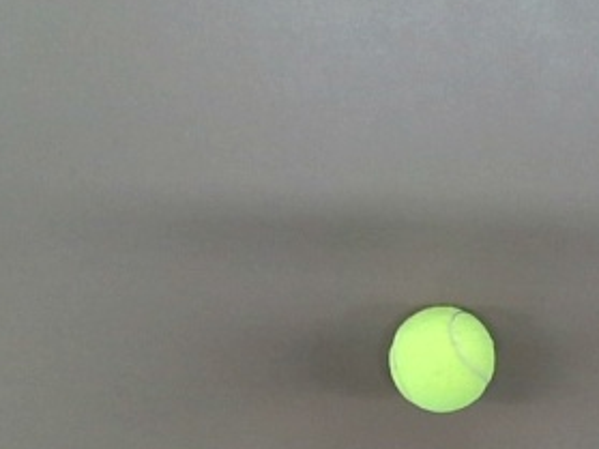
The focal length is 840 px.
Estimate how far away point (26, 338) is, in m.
0.551
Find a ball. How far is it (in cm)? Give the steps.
Pixel: (443, 344)
Opposite edges: (389, 358), (494, 358)
Span in pixels = 494 - 389 = 105 px
Physical span ≈ 6.1 cm
Depth = focal length * physical span / span in pixels = 840 * 6.1 / 105 = 48.8 cm
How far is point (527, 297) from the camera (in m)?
0.541
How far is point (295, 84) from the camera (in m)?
0.516
